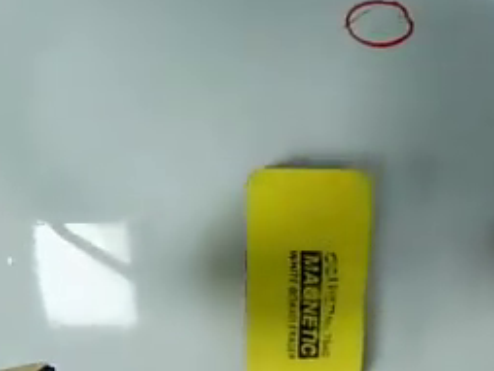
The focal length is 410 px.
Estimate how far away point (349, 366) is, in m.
0.162
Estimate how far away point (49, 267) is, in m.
0.177
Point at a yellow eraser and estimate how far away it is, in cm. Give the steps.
Pixel: (310, 216)
Edges: (247, 295), (364, 295)
Span in pixels = 364 − 247 = 117 px
Physical span ≈ 4.7 cm
Distance from the camera = focal length × physical span / span in pixels = 410 × 4.7 / 117 = 16.5 cm
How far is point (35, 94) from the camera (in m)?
0.173
